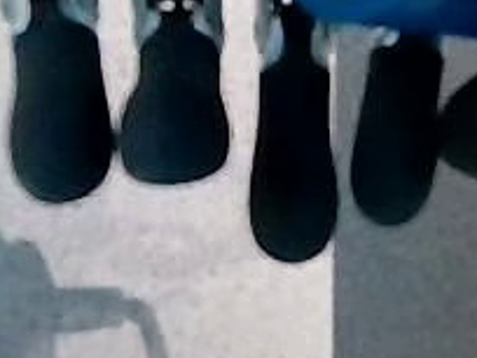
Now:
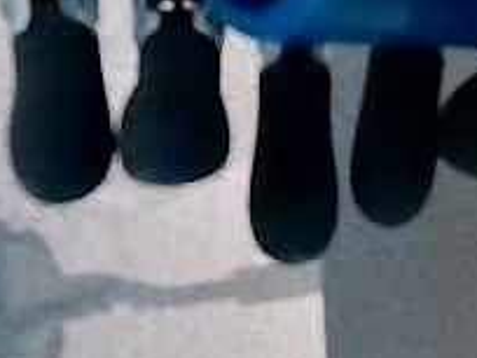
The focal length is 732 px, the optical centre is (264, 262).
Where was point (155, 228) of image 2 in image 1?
[168, 335]
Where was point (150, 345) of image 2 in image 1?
out of view
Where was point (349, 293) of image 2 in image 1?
out of view
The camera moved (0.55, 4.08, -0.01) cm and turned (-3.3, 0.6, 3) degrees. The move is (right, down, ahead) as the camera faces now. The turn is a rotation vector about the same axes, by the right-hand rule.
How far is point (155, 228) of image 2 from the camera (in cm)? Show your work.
Same point in image 1: (168, 335)
Lens distortion: small
With the camera's turn undone = (168, 335) rotated by (3.3, -0.6, -3) degrees = (163, 298)
Shift in y = 298 - 228 = 70 px
Pixels from centre = 298 - 262 = 36 px
Depth = (focal length * move down - pixels from centre * move ahead) / shift = (732 * 4.08 - 36 * (-0.01)) / 70 = (2986.56 - (-0.36)) / 70 = 2986.92 / 70 = 42.7 cm
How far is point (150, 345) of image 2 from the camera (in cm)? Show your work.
Same point in image 1: out of view, so can't triangulate
Estimated depth ≈ 42.9 cm
